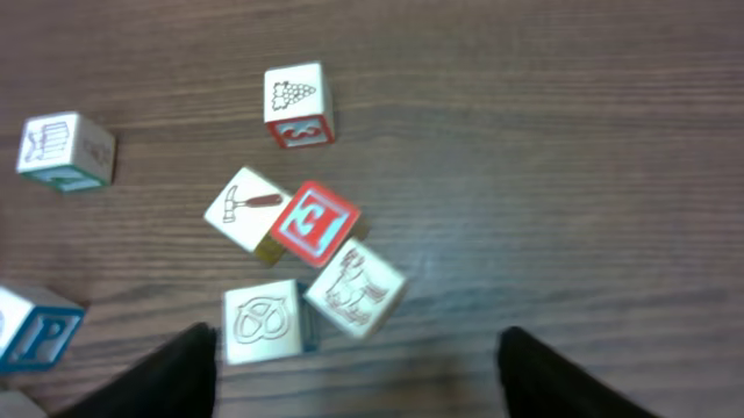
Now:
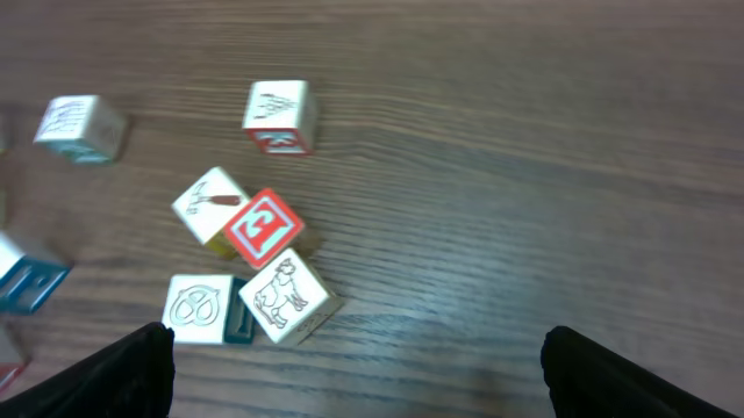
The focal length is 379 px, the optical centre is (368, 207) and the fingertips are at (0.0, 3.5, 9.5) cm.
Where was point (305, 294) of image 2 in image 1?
[382, 283]
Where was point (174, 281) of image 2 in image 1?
[228, 298]
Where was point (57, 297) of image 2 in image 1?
[78, 344]
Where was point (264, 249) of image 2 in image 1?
[322, 244]
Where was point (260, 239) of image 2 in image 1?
[316, 235]
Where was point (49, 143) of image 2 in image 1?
[32, 174]
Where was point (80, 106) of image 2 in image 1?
[61, 128]
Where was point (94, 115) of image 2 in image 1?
[80, 136]
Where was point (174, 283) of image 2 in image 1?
[229, 300]
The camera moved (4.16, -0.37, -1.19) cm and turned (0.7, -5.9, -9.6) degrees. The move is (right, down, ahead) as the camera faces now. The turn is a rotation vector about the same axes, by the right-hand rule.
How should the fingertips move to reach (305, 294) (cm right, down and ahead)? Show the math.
Same point in image 1: (382, 283)
Lens distortion: small
Corrected for the turn = (382, 283) rotated by (-0.7, 5.9, 9.6) degrees = (408, 293)
Disparity in x = 408 - 305 = 103 px
Pixels from centre = 408 - 368 = 40 px
Depth = (focal length × move right - pixels from centre × move ahead) / disparity = (379 × 4.16 - 40 × (-1.19)) / 103 = (1576.64 - (-47.6)) / 103 = 1624.24 / 103 = 15.8 cm
Right of the camera = (x - centre x) × depth / focal length = (305 - 368) × 15.8 / 379 = -2.6 cm
Down from the camera = (y - centre y) × depth / focal length = (294 - 207) × 15.8 / 379 = 3.6 cm
Offset = (right, down, depth) - fingertips = (-2.6, 3.6, 15.8) - (0.0, 3.5, 9.5) = (-2.6, 0.1, 6.3) cm
If I closed now, would that point be between the fingertips? no
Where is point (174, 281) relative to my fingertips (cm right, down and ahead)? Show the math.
Same point in image 1: (228, 298)
Lens distortion: small
Corrected for the turn = (228, 298) rotated by (-0.7, 5.9, 9.6) degrees = (257, 279)
Disparity in x = 257 - 174 = 83 px
Pixels from centre = 257 - 368 = -111 px
Depth = (focal length × move right - pixels from centre × move ahead) / disparity = (379 × 4.16 - (-111) × (-1.19)) / 83 = (1576.64 - 132.09) / 83 = 1444.55 / 83 = 17.4 cm
Right of the camera = (x - centre x) × depth / focal length = (174 - 368) × 17.4 / 379 = -8.9 cm
Down from the camera = (y - centre y) × depth / focal length = (281 - 207) × 17.4 / 379 = 3.4 cm
Offset = (right, down, depth) - fingertips = (-8.9, 3.4, 17.4) - (0.0, 3.5, 9.5) = (-8.9, -0.1, 7.9) cm
If I closed now, would that point be between the fingertips? no
